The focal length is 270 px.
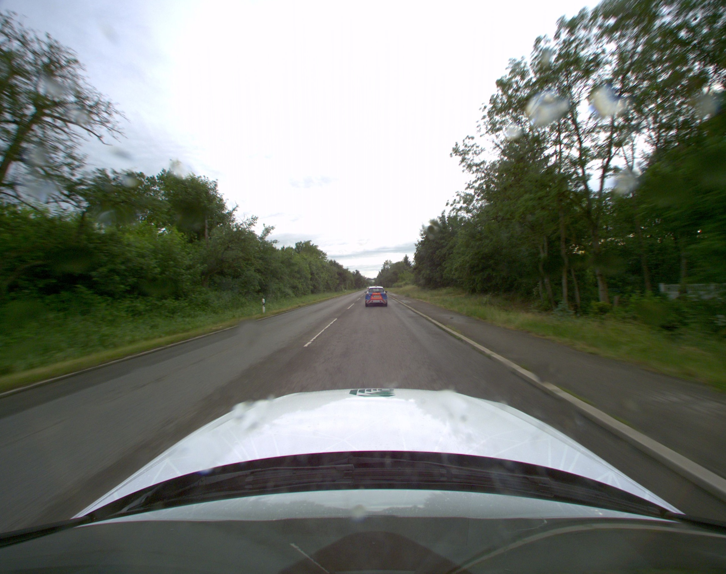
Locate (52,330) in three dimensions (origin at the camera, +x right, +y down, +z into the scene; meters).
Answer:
(-8.73, 1.24, 7.51)

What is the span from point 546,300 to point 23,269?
24079 millimetres

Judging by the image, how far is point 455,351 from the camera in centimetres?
640

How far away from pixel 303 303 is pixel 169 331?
1802 cm

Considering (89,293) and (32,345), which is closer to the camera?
(32,345)

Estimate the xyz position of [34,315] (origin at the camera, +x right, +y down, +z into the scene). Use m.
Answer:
(-11.08, 0.99, 9.03)

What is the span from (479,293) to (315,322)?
15069mm

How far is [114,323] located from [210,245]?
1236 cm

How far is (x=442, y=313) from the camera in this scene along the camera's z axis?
47.5ft

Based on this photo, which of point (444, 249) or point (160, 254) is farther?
point (444, 249)

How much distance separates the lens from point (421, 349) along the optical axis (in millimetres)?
6467

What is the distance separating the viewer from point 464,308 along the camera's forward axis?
14.9m

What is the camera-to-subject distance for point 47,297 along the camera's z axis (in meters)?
11.2

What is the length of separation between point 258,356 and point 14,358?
5747 millimetres

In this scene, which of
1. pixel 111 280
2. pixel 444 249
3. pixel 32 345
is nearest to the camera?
pixel 32 345

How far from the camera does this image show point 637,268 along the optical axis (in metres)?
18.0

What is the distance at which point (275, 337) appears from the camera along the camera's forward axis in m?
8.66

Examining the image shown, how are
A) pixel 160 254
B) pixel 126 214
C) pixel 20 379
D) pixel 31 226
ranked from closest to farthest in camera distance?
pixel 20 379
pixel 126 214
pixel 31 226
pixel 160 254

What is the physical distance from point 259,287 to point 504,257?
71.9 feet

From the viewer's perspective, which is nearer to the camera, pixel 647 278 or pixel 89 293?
pixel 89 293

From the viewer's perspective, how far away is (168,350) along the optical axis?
7.70 metres

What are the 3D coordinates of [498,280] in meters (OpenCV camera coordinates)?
(9.57, -0.37, 19.88)

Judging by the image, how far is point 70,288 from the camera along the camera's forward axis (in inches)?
472
